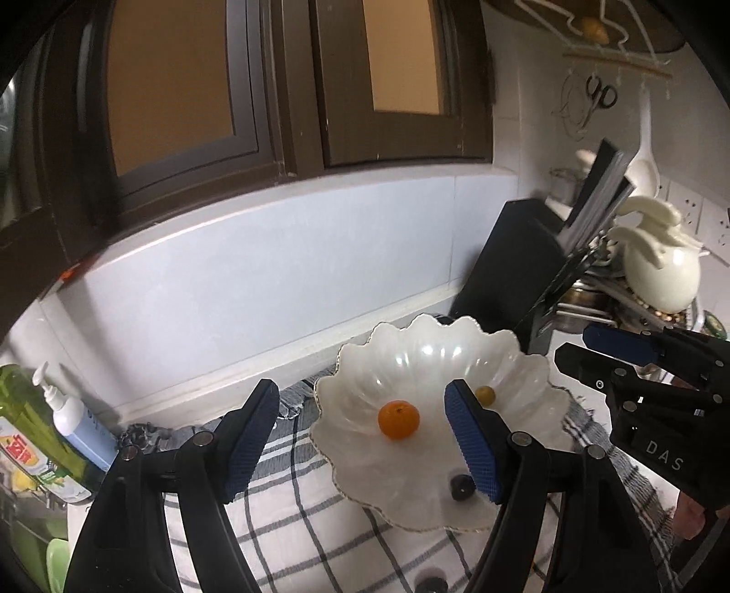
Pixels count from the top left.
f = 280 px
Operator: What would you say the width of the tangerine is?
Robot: The tangerine: about 47 mm.
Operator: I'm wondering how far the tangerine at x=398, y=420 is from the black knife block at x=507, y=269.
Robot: Roughly 229 mm.
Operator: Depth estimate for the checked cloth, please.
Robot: I'd estimate 208 mm.
